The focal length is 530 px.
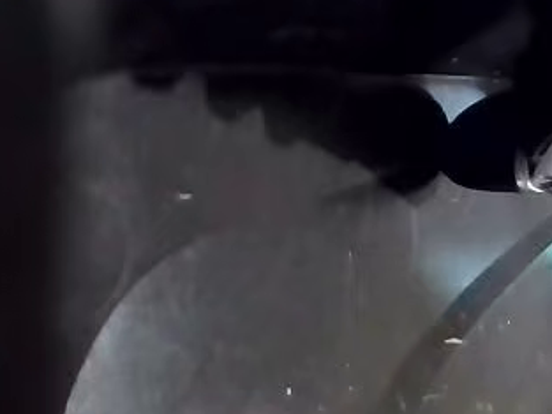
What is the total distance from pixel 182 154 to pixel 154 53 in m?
0.02

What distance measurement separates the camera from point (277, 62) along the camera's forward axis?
10.3cm

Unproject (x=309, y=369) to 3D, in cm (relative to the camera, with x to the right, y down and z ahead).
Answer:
(0.6, 2.9, 9.7)

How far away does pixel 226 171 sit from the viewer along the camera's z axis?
0.307ft

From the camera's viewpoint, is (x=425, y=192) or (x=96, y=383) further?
(x=425, y=192)

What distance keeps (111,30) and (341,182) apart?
0.05m

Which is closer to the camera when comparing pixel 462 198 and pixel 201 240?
pixel 201 240

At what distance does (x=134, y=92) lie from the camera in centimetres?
9.6

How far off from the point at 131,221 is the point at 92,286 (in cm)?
1.1

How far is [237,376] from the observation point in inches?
3.43

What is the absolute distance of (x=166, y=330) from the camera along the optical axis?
0.269ft

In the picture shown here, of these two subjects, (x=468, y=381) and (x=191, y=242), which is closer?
(x=191, y=242)

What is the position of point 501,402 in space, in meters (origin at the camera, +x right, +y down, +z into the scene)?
(0.060, 0.053, 0.137)

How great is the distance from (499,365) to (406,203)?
0.06 meters

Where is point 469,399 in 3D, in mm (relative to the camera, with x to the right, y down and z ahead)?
(49, 49, 131)

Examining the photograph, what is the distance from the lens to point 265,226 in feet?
0.30

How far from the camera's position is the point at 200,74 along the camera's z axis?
0.333 ft

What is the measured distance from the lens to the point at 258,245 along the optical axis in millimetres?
90

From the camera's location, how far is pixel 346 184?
3.96 inches

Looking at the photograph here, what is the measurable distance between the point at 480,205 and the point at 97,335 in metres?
0.09

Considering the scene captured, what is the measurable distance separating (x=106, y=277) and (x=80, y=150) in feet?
0.07
